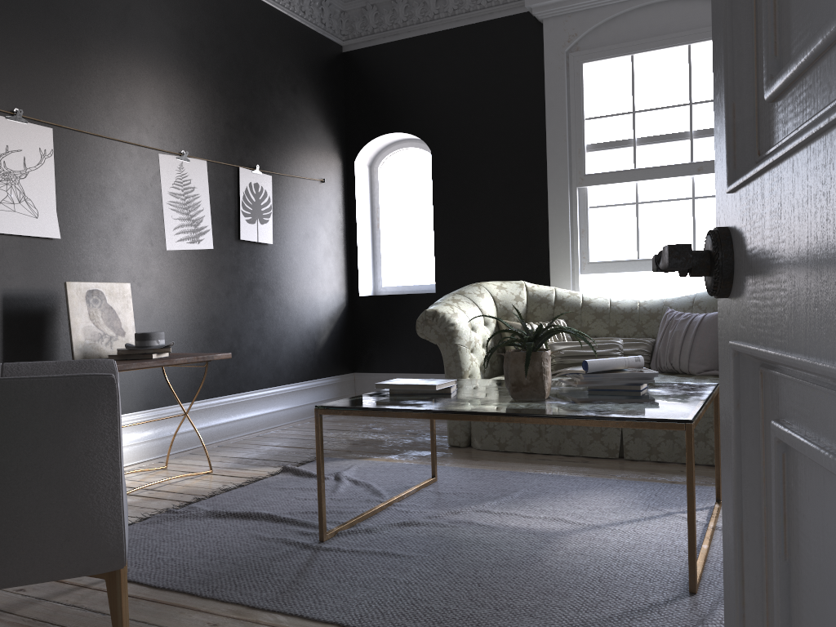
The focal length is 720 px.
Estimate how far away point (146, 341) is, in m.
4.08
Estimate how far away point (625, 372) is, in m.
3.18
